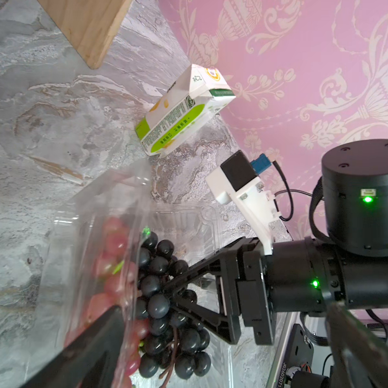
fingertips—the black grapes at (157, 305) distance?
about 13.6 centimetres
